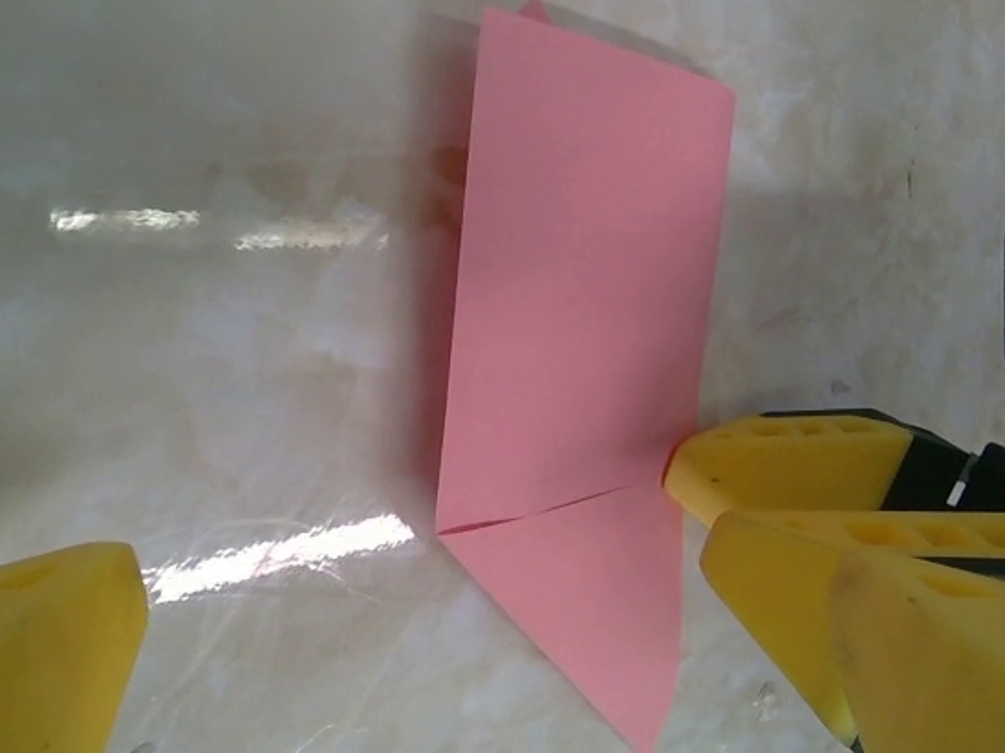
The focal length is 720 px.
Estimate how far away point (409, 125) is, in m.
0.135
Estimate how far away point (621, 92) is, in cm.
16.5
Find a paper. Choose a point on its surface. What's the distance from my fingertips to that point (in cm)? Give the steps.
Where the fingertips would meet: pixel (486, 582), depth ≈ 9.4 cm
Paper: pixel (599, 140), depth ≈ 16.4 cm
Forward = object depth − fingertip depth = 16.4 − 9.4 = 7.0 cm
Right of the fingertips ≈ 2.6 cm
Down from the fingertips ≈ -7.5 cm
Distance = √(forward² + right² + down²) = √(7.0² + 2.6² + (-7.5)²) = 10.6 cm
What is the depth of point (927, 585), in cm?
7.9
